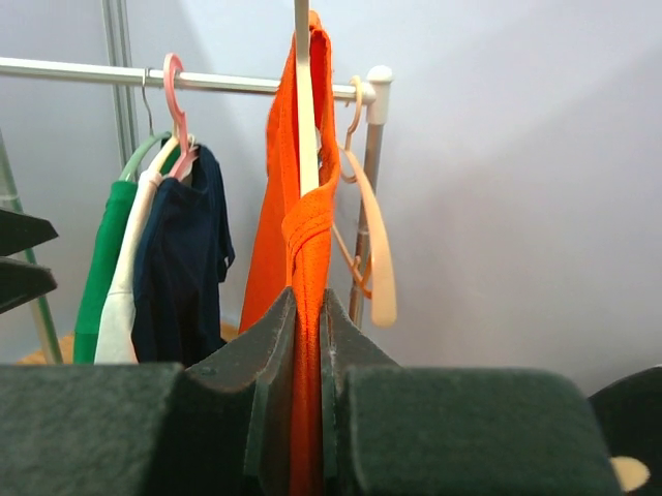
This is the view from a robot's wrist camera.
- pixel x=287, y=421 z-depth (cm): 8.5
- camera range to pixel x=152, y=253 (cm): 36.3
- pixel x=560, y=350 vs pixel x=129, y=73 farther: pixel x=560, y=350
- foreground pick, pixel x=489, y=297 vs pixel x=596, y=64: pixel x=596, y=64
